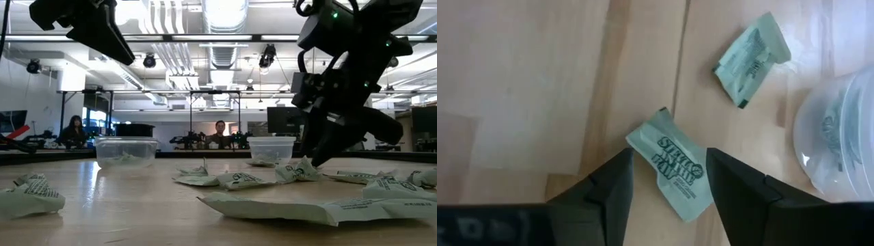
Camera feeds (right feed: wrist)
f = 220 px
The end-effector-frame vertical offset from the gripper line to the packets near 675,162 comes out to 6 mm down.
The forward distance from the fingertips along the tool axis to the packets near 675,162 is 6 mm.
